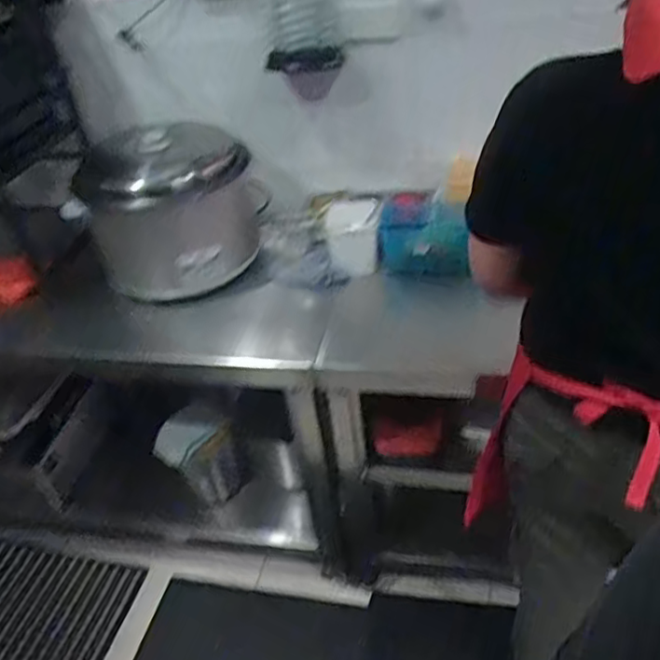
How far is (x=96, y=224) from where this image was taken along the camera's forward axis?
1425 mm

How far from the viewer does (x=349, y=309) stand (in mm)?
1550

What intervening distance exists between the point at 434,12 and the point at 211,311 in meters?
0.783

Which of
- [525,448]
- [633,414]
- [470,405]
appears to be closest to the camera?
[633,414]

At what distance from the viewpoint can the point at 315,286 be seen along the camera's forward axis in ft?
4.979

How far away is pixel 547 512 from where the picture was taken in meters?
1.058

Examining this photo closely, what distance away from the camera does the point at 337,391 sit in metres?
1.345

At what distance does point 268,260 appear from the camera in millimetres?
1704

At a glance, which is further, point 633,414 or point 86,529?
point 86,529

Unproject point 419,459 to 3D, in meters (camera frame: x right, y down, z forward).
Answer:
(0.197, 0.286, 1.469)

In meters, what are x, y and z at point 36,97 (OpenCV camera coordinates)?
(-0.746, -0.592, 1.690)

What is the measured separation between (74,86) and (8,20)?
19.6 cm

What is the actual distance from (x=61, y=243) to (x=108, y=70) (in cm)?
51.1

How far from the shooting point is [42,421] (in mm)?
1811

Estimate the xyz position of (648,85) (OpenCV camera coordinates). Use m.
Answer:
(0.294, -0.226, 0.613)

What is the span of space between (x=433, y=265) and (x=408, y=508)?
25.22 inches

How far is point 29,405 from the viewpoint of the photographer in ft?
5.852

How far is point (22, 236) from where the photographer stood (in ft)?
5.012

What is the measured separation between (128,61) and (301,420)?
39.81 inches

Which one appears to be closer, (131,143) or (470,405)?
(470,405)

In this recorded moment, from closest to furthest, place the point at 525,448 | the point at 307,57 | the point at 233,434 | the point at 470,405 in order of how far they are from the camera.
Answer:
the point at 525,448, the point at 470,405, the point at 307,57, the point at 233,434

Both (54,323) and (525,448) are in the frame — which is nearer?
(525,448)

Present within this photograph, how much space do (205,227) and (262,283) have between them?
6.92 inches
